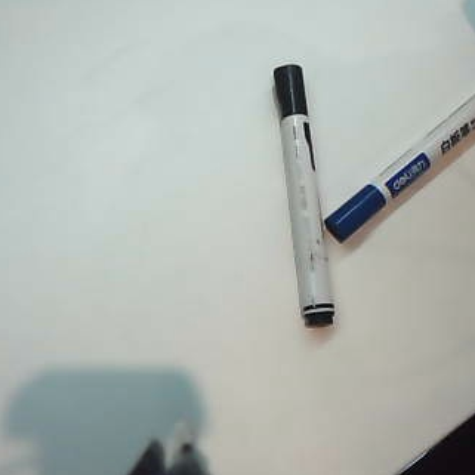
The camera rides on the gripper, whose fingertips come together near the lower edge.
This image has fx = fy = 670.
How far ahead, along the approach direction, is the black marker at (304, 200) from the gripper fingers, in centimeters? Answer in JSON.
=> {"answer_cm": 24.3}
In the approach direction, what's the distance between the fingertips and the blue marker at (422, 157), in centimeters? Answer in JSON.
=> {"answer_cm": 26.0}
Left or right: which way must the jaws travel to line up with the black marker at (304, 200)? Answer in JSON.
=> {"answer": "right"}
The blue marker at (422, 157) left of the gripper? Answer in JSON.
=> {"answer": false}
